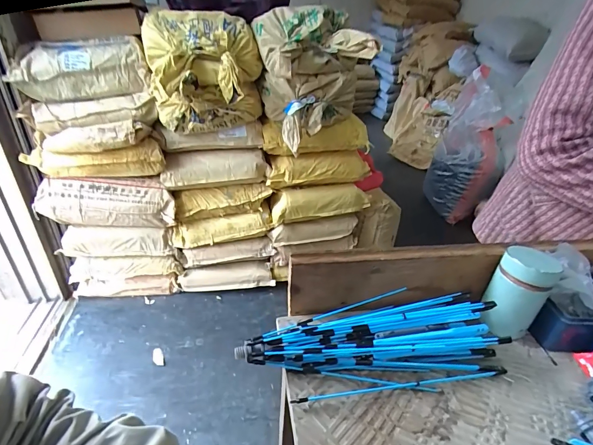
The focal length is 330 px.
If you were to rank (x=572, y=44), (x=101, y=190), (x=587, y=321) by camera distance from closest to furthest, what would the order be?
(x=587, y=321) < (x=572, y=44) < (x=101, y=190)

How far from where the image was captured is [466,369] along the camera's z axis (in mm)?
396

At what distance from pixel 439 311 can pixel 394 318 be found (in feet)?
0.20

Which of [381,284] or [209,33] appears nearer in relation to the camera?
[381,284]

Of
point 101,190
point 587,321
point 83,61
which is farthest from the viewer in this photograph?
point 101,190

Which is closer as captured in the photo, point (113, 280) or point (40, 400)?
point (40, 400)

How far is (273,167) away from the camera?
132.3cm

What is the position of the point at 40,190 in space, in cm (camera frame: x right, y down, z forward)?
(-88.7, -11.2, 116.4)

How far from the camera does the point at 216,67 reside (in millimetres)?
1084

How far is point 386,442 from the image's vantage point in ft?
1.09

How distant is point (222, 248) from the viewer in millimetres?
1426

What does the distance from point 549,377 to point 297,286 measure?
1.082 ft

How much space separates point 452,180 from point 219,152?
5.025ft

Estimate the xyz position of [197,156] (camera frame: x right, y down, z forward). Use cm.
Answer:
(-36.9, -24.6, 124.6)

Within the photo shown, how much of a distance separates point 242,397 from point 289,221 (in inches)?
26.84

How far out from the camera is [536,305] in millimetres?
428

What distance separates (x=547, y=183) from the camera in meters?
0.53

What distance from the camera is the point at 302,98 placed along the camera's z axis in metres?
1.16

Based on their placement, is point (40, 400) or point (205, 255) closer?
point (40, 400)

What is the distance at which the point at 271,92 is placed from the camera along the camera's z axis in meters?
1.19

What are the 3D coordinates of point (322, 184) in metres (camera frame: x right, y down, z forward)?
(0.109, -0.162, 1.406)

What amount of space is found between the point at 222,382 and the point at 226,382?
0.048 feet

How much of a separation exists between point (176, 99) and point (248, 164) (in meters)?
0.33
